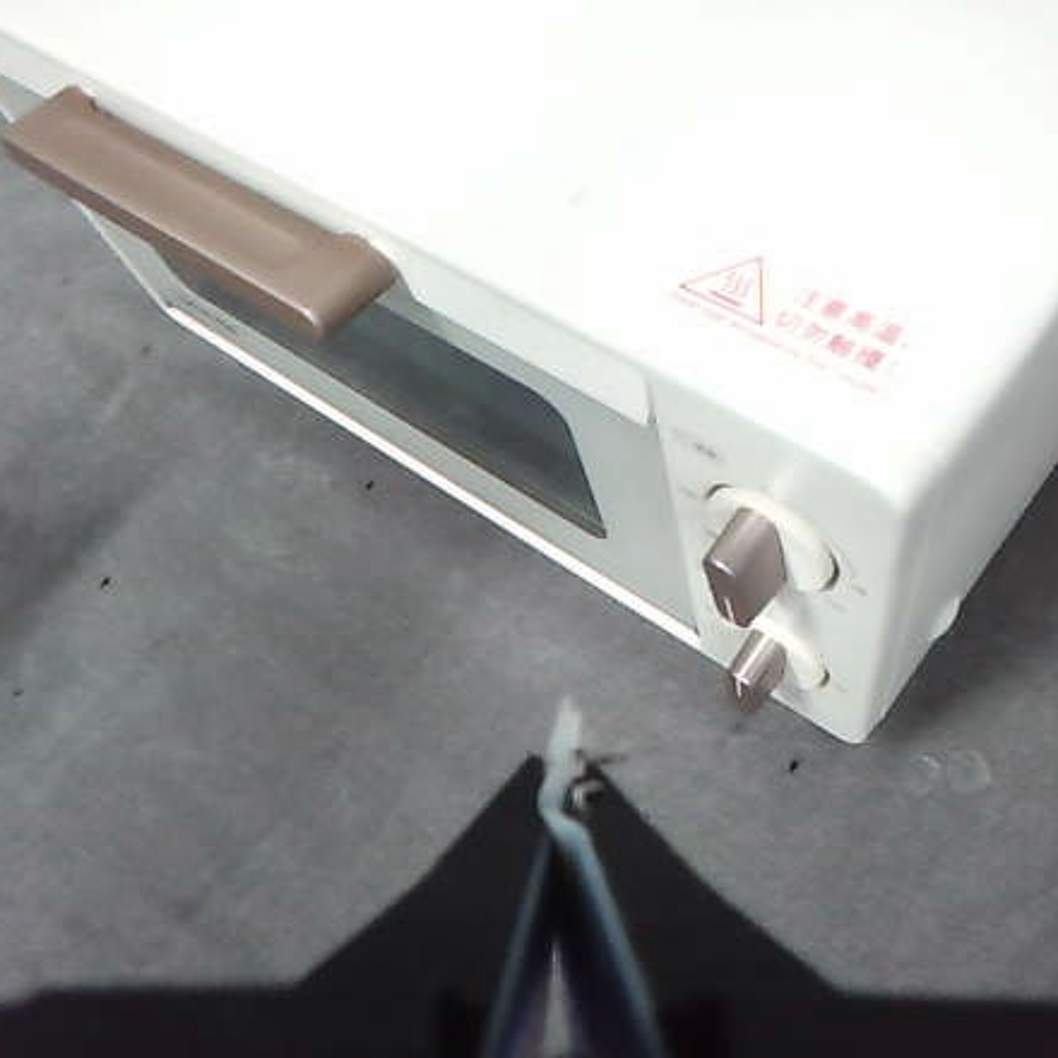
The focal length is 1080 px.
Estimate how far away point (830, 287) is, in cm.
23.2
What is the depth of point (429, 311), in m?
0.286
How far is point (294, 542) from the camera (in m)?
0.468
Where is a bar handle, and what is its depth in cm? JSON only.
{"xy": [294, 270], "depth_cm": 27.0}
